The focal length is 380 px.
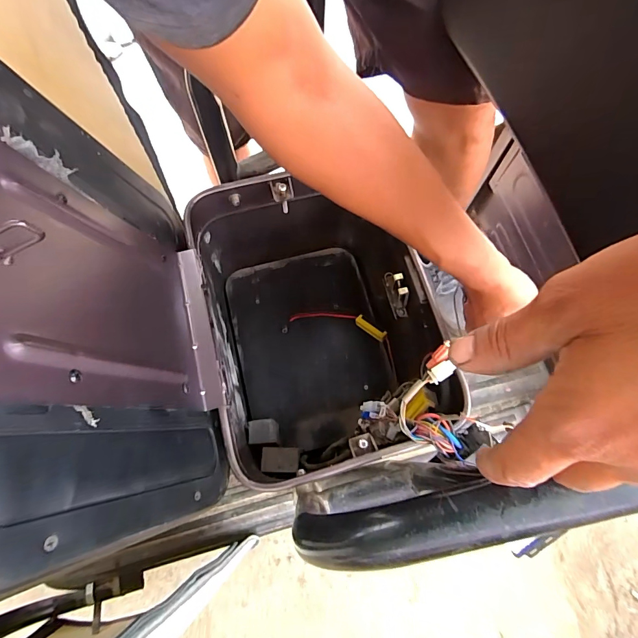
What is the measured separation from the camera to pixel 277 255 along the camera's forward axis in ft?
2.46

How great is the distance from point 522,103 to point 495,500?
0.914ft

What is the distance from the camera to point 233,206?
0.57m

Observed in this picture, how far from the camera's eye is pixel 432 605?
0.78m

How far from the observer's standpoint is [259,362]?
699 millimetres

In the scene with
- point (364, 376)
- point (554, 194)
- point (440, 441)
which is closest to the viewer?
point (554, 194)

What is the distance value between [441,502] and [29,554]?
0.24 meters

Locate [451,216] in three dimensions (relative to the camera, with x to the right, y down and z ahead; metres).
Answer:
(0.117, -0.090, 0.337)

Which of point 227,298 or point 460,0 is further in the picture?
point 227,298

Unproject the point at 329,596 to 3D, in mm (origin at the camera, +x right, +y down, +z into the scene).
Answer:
(21, 567, 783)

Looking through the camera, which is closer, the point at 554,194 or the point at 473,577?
the point at 554,194

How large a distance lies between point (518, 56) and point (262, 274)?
1.770 ft

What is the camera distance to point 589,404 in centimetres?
12.2

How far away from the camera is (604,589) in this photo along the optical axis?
2.556 ft

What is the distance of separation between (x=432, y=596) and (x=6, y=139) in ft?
3.22

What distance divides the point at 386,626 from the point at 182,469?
65.5 cm

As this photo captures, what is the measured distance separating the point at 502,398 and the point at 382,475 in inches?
17.40

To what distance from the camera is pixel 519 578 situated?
794 millimetres

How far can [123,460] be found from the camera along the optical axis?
1.009 feet

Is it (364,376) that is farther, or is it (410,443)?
(364,376)

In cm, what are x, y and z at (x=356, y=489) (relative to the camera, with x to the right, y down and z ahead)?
(3.9, 17.9, 40.3)

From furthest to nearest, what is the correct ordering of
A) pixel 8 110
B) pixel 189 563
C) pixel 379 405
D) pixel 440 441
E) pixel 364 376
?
pixel 189 563 > pixel 364 376 > pixel 379 405 > pixel 440 441 > pixel 8 110

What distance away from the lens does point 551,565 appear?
0.80m
